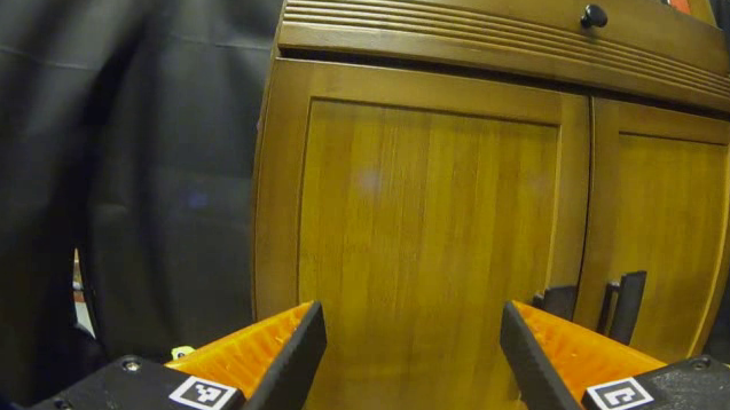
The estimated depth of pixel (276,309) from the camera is 26.8 cm.
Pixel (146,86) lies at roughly 55.1 cm from the camera.
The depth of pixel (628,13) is 25.4 cm.
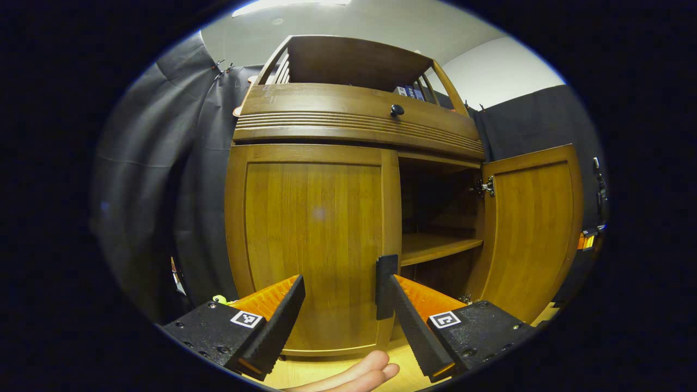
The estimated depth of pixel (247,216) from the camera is 21.2 cm.
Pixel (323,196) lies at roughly 24.0 cm from the camera.
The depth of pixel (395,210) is 26.2 cm.
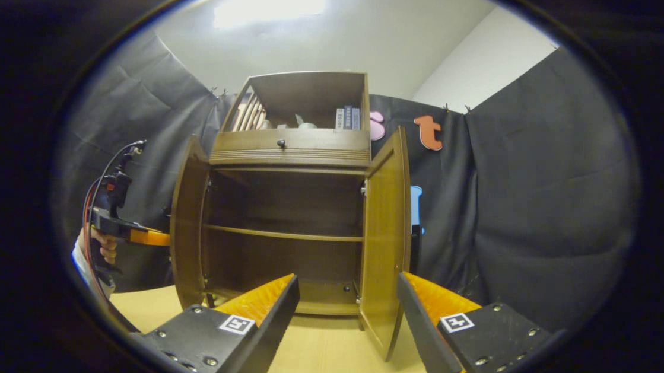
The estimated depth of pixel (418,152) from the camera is 107.9 cm.
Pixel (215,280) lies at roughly 54.4 cm from the camera.
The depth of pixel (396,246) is 29.2 cm.
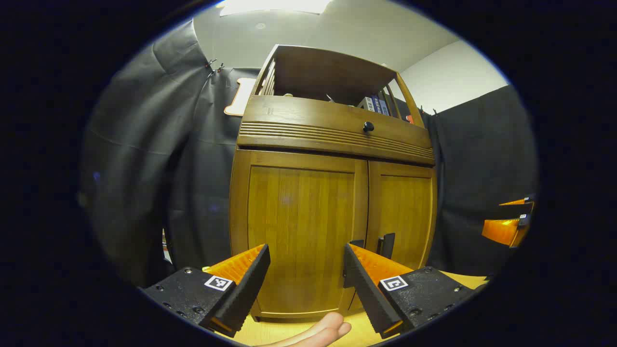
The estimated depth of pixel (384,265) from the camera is 9.0 cm.
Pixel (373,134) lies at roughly 32.5 cm from the camera.
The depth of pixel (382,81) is 55.0 cm.
